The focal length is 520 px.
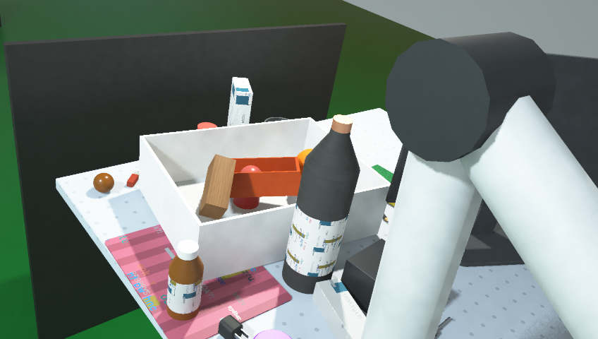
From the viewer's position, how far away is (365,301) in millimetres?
863

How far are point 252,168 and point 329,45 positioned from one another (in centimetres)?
84.8

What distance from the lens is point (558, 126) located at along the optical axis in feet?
3.263

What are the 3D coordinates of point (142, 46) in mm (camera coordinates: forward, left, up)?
(1276, 386, 301)

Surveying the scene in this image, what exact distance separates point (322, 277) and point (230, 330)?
0.632 ft

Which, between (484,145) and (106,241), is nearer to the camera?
(484,145)

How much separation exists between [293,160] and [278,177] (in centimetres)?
11.8

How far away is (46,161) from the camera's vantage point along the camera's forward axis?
1260mm

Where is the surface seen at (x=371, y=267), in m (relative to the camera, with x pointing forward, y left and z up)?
(0.861, -0.120, -0.162)

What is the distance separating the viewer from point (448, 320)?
2.879 feet

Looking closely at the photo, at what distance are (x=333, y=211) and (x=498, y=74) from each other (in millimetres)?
480

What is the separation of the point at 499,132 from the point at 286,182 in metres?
0.629

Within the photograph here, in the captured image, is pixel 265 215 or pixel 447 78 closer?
pixel 447 78

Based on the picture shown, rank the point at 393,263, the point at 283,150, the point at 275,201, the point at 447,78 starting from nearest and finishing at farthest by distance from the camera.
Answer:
the point at 447,78 → the point at 393,263 → the point at 275,201 → the point at 283,150

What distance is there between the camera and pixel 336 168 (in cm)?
76.9

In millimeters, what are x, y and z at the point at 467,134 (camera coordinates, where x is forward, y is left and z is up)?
(352, -114, 24)

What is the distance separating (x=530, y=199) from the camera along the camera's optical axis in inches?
13.42

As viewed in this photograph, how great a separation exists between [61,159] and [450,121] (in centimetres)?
115.5

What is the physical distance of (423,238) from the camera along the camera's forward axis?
42.2 centimetres

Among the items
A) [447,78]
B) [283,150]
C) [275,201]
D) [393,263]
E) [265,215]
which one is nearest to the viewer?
[447,78]

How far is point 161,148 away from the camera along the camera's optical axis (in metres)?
1.037

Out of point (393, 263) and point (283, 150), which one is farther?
point (283, 150)

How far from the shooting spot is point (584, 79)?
0.950m
